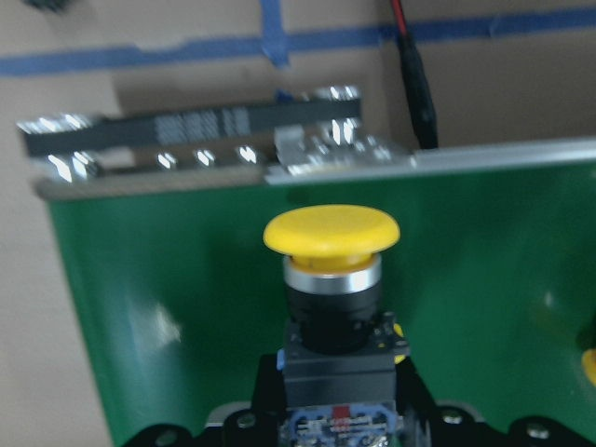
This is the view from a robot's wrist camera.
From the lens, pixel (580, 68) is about 203 millimetres away.
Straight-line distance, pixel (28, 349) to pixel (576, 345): 279 millimetres.
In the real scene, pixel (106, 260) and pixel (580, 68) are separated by 228 millimetres, point to point.
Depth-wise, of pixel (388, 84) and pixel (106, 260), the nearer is pixel (106, 260).
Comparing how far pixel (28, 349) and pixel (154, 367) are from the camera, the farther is pixel (28, 349).
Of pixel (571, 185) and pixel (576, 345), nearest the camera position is pixel (571, 185).
